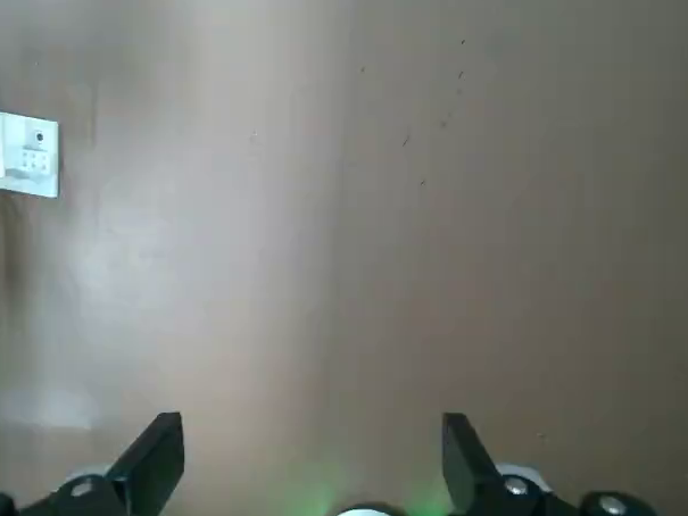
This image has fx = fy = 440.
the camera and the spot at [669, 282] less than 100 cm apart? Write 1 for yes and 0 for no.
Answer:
1
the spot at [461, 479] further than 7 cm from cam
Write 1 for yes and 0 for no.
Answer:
1
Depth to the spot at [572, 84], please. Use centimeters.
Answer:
About 52.6 cm.
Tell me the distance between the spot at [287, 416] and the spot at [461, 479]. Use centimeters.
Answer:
Around 56.4 cm, point to point.
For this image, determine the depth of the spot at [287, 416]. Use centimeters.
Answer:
Approximately 64.0 cm.
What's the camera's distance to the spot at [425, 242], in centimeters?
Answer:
About 57.6 cm.
